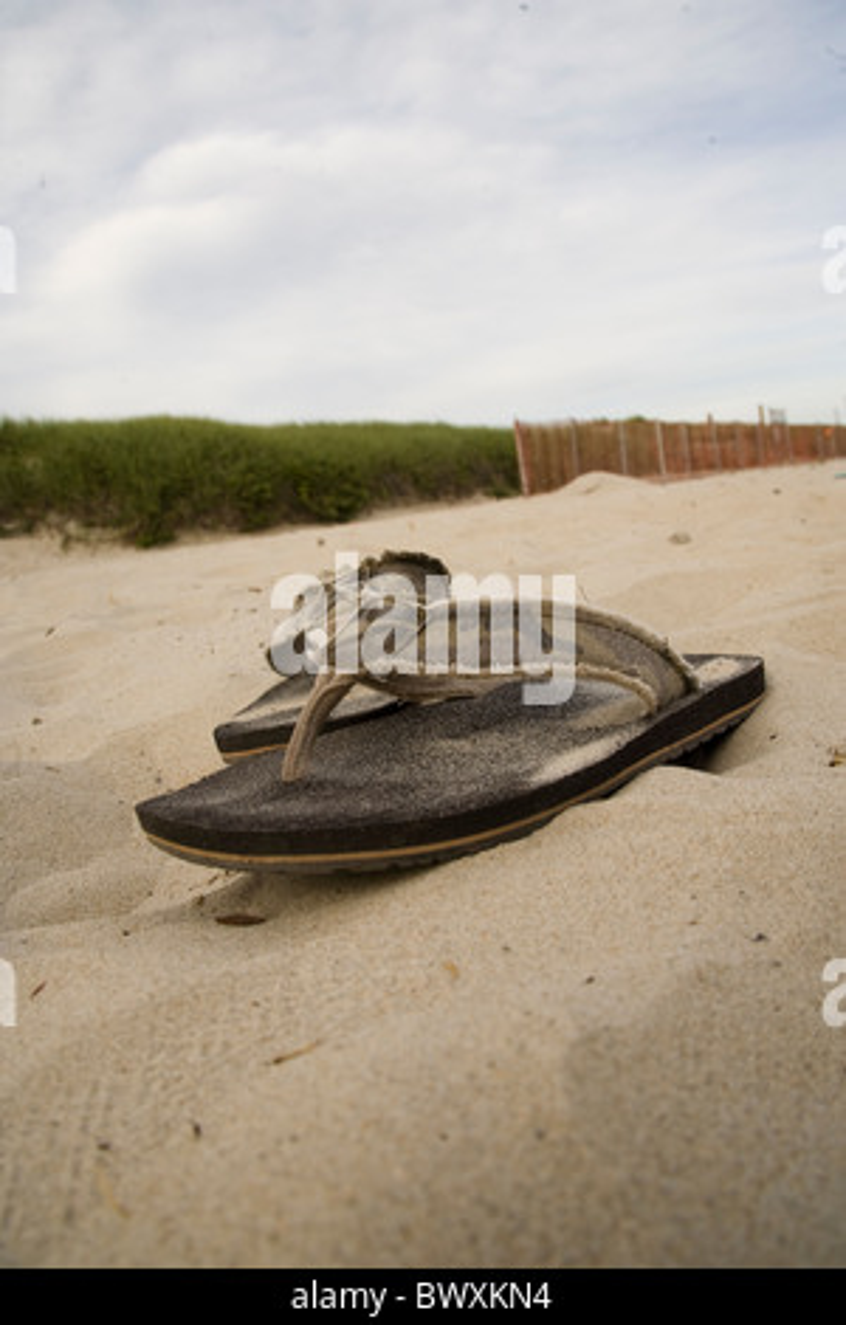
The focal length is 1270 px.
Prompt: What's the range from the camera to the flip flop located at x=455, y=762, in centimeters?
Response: ~49 cm

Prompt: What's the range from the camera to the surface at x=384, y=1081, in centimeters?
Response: ~33 cm

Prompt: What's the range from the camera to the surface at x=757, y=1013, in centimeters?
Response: ~35 cm

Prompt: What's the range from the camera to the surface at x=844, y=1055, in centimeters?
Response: ~34 cm

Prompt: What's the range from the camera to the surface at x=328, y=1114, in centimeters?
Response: ~32 cm

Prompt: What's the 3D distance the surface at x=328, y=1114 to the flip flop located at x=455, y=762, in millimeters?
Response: ~191 mm

